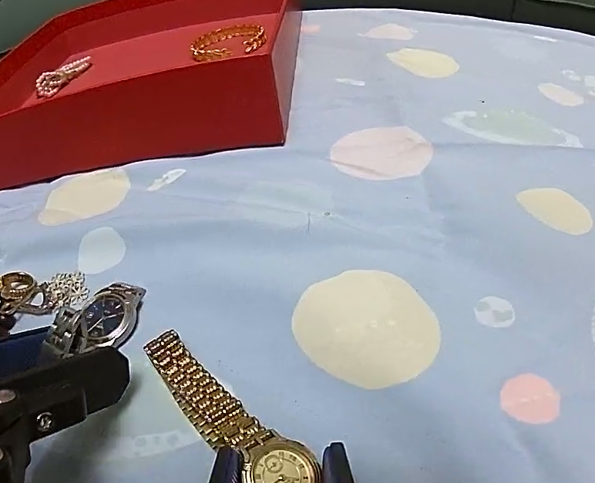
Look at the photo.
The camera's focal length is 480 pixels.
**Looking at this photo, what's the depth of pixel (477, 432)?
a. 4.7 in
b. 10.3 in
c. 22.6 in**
a.

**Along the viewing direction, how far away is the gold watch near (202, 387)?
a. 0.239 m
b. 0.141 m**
b.

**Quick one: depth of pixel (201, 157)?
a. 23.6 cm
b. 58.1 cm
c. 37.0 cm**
a.

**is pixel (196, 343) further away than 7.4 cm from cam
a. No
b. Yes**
b.

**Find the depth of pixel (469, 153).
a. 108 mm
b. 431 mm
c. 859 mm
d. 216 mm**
d.

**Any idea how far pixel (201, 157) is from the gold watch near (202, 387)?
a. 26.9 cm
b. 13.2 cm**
b.

